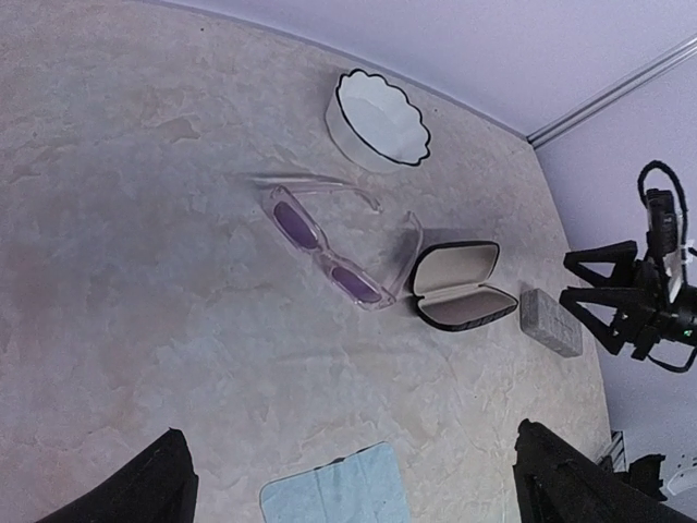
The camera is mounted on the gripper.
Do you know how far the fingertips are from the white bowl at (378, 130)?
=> The distance from the fingertips to the white bowl is 43.7 cm.
